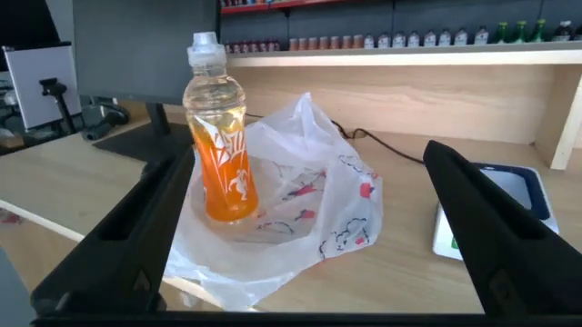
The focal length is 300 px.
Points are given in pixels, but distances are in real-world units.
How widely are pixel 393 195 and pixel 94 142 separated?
733 millimetres

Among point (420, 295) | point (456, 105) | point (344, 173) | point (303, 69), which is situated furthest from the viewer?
point (303, 69)

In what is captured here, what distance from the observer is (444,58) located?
47.8cm

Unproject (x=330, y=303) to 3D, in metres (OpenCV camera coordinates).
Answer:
(0.038, 0.127, 0.278)

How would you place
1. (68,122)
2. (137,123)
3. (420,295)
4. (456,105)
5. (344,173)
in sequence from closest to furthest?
(420,295) < (344,173) < (456,105) < (137,123) < (68,122)

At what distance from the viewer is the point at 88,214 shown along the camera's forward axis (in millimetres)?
450

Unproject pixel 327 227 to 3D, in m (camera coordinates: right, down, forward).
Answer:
(0.041, 0.066, 0.325)

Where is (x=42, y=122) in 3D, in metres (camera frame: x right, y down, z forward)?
(-0.886, -0.160, 1.066)

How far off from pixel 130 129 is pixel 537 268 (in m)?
0.913

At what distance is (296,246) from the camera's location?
11.31 inches

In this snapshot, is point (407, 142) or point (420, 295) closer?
point (420, 295)

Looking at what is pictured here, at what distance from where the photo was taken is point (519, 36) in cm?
169.7

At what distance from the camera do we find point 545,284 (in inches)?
2.49

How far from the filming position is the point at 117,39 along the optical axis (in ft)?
2.188

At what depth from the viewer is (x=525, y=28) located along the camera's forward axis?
5.722ft

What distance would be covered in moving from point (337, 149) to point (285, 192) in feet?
0.343

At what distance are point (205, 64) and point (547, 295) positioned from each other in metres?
0.313

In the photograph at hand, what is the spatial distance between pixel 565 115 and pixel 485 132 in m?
0.145

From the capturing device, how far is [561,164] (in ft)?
1.505

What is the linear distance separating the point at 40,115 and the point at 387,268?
4.103 ft

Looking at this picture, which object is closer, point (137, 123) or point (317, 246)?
point (317, 246)

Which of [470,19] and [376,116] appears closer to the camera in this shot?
[376,116]

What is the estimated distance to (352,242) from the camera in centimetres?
32.8
